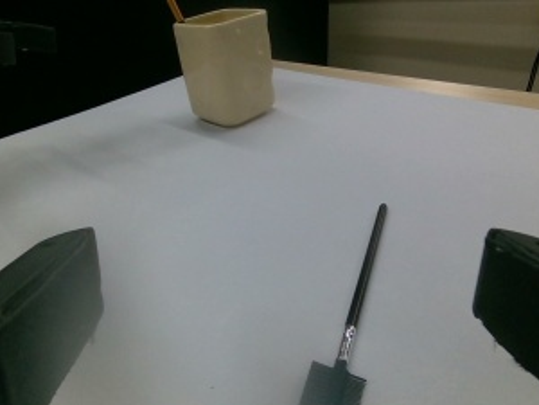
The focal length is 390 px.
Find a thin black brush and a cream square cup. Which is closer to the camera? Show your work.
Thin black brush: pixel (356, 306), depth ~ 20.9 cm
Cream square cup: pixel (225, 67), depth ~ 40.1 cm
Comparison: 20.9 < 40.1
Closer: thin black brush
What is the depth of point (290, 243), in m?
0.264
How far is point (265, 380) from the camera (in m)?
0.184
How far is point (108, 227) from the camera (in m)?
0.312
